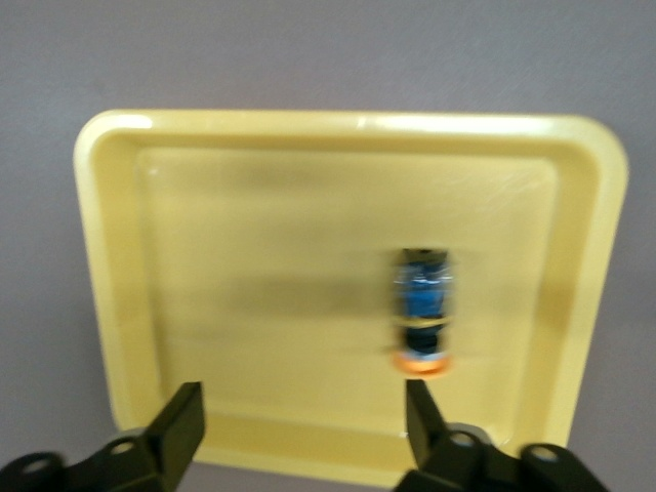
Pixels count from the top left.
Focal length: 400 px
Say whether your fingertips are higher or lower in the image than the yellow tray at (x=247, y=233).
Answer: lower
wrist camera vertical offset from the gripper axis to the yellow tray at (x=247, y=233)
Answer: up 5.6 centimetres
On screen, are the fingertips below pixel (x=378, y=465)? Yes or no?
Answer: no
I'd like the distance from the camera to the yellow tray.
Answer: 28.1 centimetres
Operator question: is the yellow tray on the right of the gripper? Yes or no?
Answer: no
